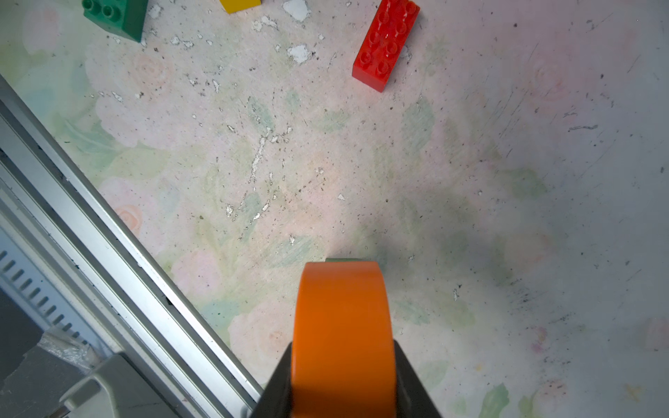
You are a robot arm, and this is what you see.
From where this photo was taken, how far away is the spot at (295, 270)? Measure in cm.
About 23.8 centimetres.
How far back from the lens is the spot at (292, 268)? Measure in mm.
Maybe 238 millimetres.
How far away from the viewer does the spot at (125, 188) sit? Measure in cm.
It's 22.8 centimetres away.
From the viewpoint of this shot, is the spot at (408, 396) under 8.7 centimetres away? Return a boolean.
true
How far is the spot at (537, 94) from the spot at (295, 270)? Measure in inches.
Roughly 11.2 inches in a straight line.
